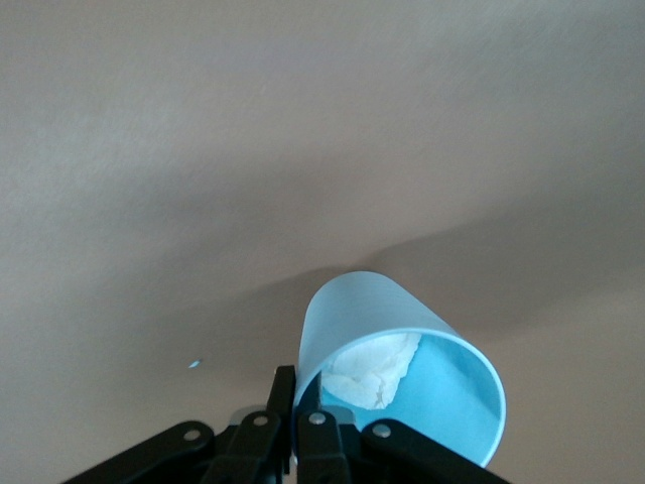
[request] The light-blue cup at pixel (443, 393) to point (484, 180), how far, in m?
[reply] 0.111 m
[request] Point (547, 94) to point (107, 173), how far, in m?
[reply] 0.236 m
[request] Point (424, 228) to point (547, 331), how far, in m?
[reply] 0.102 m
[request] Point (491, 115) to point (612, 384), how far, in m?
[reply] 0.189 m
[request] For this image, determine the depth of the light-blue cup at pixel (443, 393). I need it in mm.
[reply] 170 mm
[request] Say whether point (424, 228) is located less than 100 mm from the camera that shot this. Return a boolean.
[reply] false
